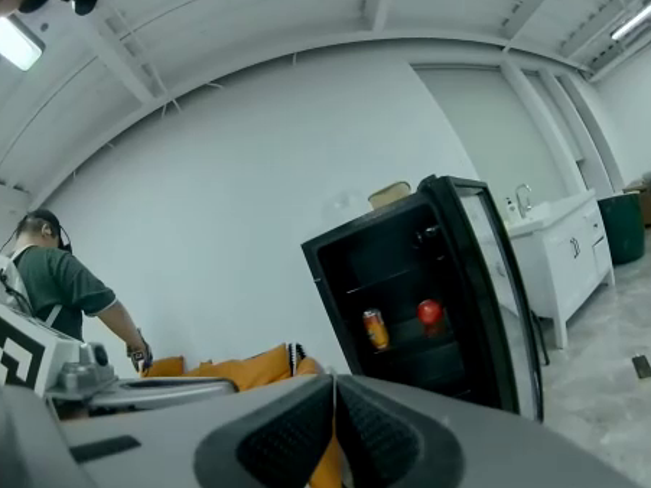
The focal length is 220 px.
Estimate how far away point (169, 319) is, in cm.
122.0
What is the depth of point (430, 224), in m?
0.52
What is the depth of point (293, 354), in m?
1.18
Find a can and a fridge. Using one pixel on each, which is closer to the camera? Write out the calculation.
Can: pixel (376, 328), depth ≈ 63.4 cm
Fridge: pixel (436, 246), depth ≈ 54.4 cm
Depths: 54.4 < 63.4
Closer to the camera: fridge
